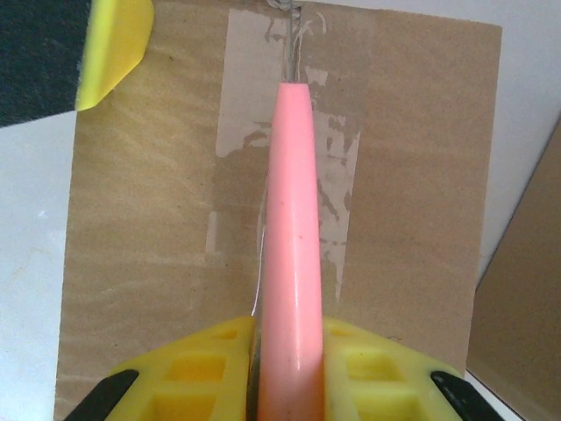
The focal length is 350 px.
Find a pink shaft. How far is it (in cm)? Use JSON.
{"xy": [291, 370], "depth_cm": 5.9}
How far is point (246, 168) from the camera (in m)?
0.108
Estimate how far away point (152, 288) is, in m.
0.109
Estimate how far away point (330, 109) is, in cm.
10.9
